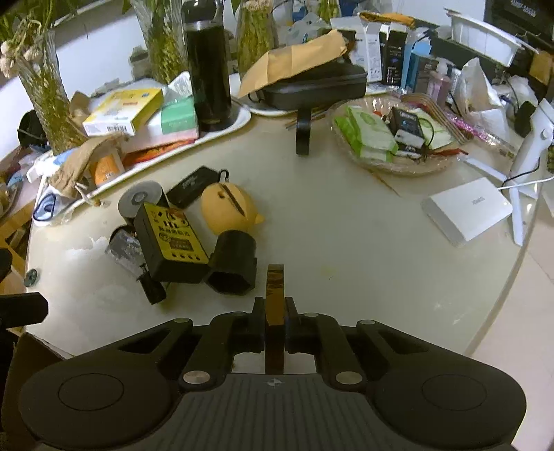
Say whether the yellow label @ x=171, y=243 sits closer to the lens than the white box @ x=466, y=208 does. True or false?
true
Next, the distance between the point at x=151, y=133 and the white box @ x=466, y=208. Round it. Don't use digits.
forty-seven centimetres
Please compute the straight-line distance between the black tape roll @ x=303, y=134 and the yellow label @ x=171, y=243. Round it. Don't use digits.
twenty-one centimetres
Compute the depth of the yellow egg-shaped case @ x=230, y=208 in camera coordinates. Round it. Don't use digits.
twenty-five centimetres
Which of the two, the point at x=169, y=121 or the desk @ x=346, y=250, is further from the camera?
the point at x=169, y=121
